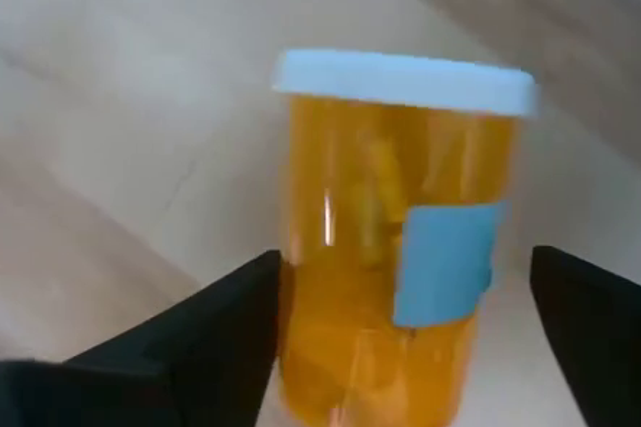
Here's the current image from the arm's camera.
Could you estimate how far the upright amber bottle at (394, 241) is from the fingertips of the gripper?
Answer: Around 0.030 m to the upright amber bottle at (394, 241).
